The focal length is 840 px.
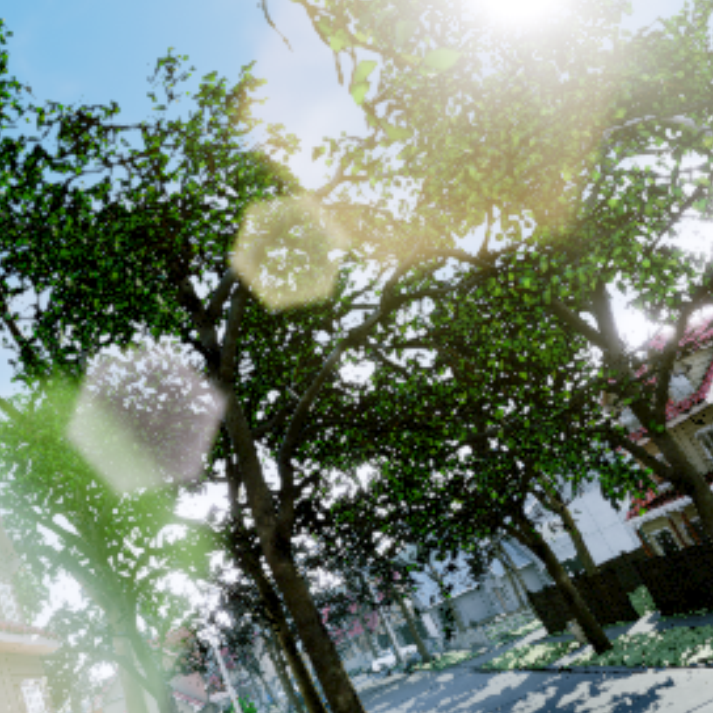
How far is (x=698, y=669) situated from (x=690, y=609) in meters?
10.00

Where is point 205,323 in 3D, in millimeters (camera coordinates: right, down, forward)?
(-4290, -926, 22649)

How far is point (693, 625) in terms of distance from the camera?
2912cm

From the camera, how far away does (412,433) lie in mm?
22964

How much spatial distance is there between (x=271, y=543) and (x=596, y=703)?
9842mm

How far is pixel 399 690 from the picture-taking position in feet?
170

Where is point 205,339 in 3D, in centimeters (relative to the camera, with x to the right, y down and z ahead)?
(-421, -48, 2224)

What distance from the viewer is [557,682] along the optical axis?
29806 millimetres

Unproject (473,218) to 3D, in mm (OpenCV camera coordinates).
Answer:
(1572, -2023, 12518)

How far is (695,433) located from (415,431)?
1709cm

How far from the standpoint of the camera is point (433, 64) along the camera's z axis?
3843mm

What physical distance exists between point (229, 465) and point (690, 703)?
2093 cm

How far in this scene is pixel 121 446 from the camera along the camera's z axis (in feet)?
76.0

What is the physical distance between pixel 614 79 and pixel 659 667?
53.2 ft

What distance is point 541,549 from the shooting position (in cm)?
3287

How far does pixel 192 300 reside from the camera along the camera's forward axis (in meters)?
22.9

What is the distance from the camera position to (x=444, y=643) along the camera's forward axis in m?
69.5

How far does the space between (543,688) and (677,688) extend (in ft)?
30.0
